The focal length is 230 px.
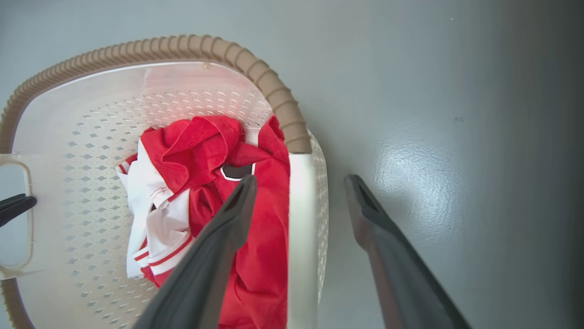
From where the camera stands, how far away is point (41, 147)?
186 millimetres

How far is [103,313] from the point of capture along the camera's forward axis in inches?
8.00

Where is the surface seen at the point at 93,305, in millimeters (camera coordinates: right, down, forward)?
(-190, 136, 203)

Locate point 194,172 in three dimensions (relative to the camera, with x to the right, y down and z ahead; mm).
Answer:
(-95, 8, 217)

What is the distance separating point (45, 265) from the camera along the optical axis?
19.5 centimetres

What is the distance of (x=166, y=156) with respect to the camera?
0.693ft

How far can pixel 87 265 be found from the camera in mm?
212

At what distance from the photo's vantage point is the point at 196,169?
21.8cm

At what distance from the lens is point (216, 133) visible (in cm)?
21.1

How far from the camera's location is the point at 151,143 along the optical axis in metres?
0.218

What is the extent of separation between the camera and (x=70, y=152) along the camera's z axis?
20.1 centimetres

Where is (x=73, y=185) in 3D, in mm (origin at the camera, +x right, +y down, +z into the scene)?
(-213, 21, 209)
